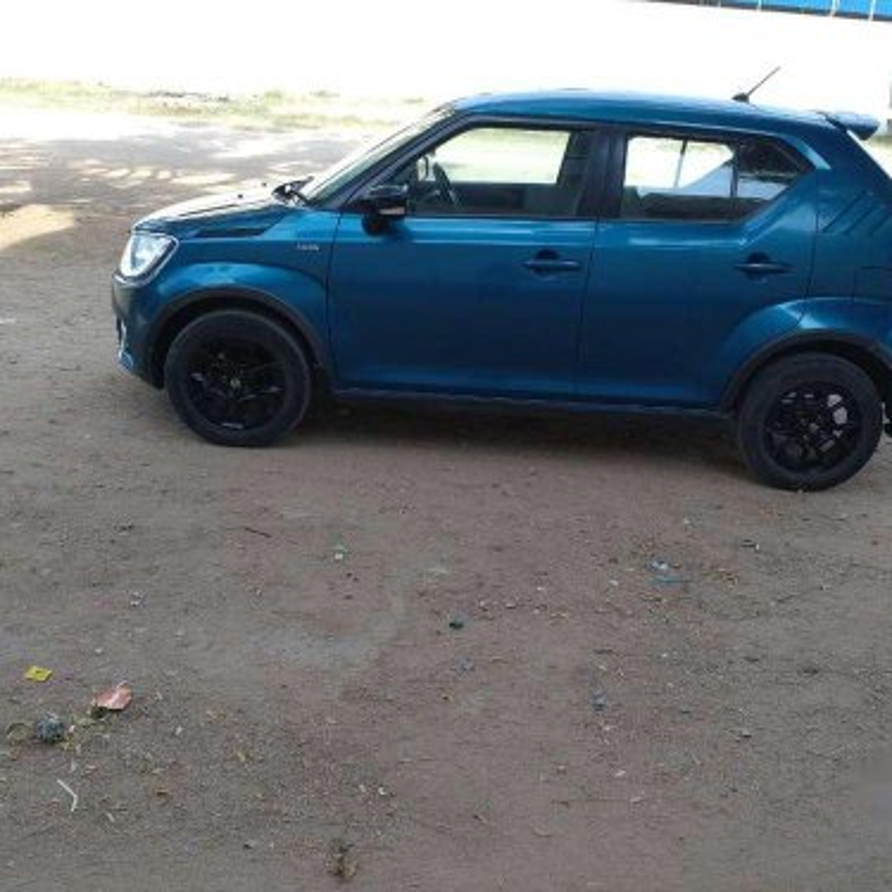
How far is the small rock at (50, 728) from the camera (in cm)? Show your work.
Edges: (32, 730), (68, 730)
Actual size ≈ 10.8 cm
Apparent size = 68 − 32 = 36 px
Focal length ≈ 1220 px
Depth = focal length × actual size / apparent size = 1220 × 10.8 / 36 = 366.0 cm
